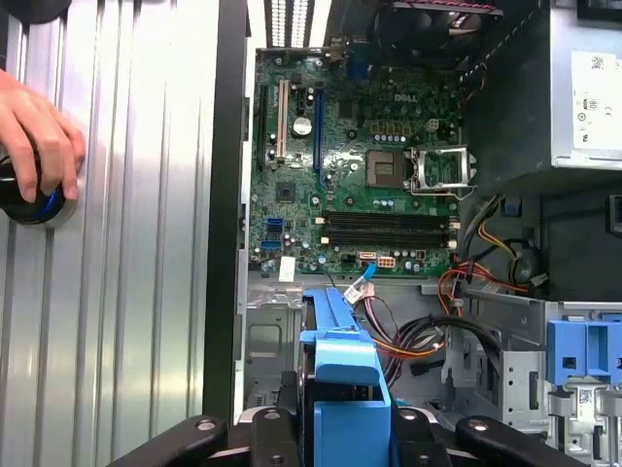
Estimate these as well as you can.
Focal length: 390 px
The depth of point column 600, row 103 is 30.3 centimetres.
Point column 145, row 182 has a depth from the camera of 42.6 centimetres.
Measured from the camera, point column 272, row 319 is 42.8 centimetres away.
